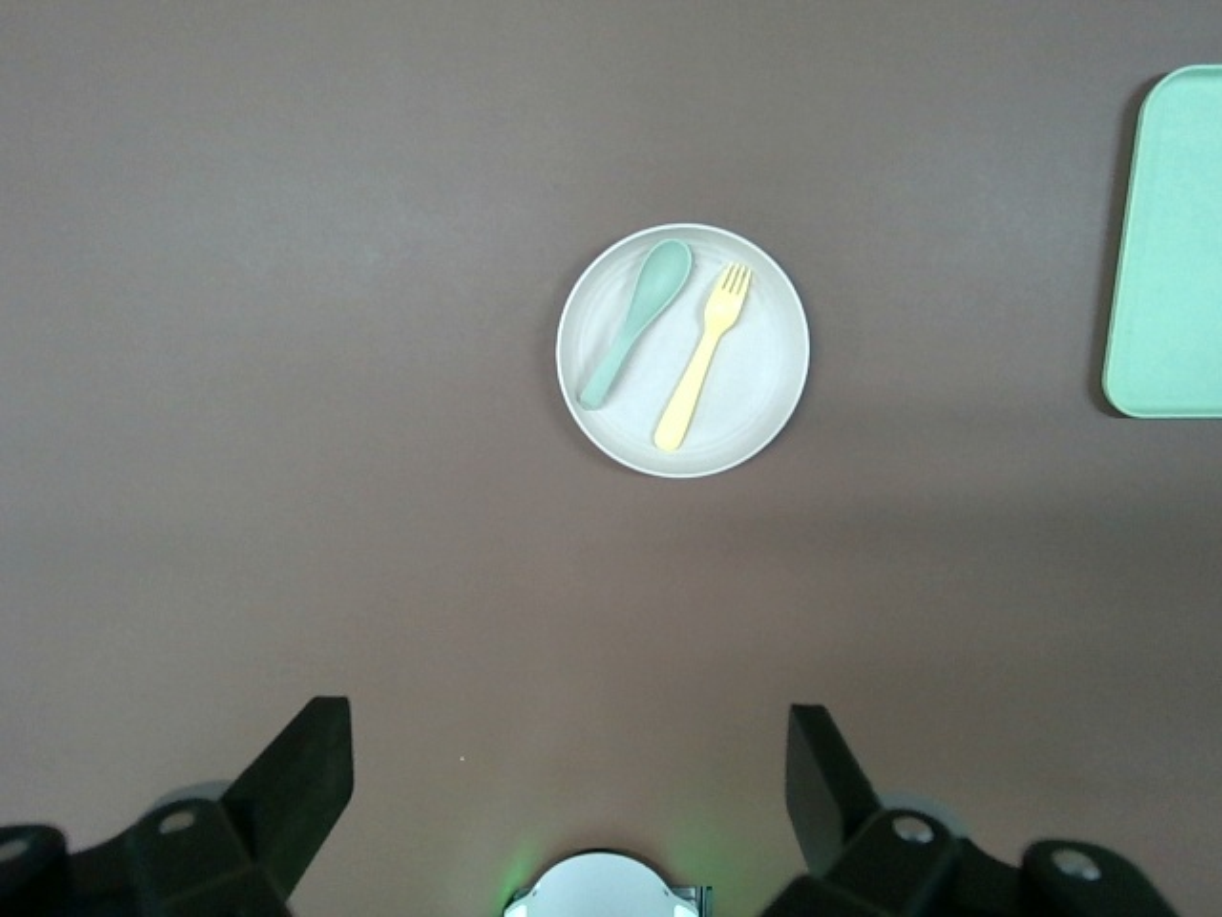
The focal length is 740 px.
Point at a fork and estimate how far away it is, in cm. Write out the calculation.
Position in the image: (697, 356)
Endpoints: (666, 449), (741, 263)
Apparent size = √((741 - 666)² + (449 - 263)²) = 201 px
Actual size ≈ 16.1 cm
Depth = focal length · actual size / apparent size = 740 · 16.1 / 201 = 59.3 cm
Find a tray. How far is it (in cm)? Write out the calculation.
Position in the image: (1167, 249)
Endpoints: (1160, 79), (1160, 417)
Apparent size = 417 - 79 = 338 px
Actual size ≈ 26.0 cm
Depth = focal length · actual size / apparent size = 740 · 26.0 / 338 = 56.9 cm
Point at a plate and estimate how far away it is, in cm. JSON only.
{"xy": [755, 411], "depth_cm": 61.2}
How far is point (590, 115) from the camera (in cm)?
57.2
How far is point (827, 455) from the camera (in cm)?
62.5
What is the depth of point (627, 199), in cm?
58.6
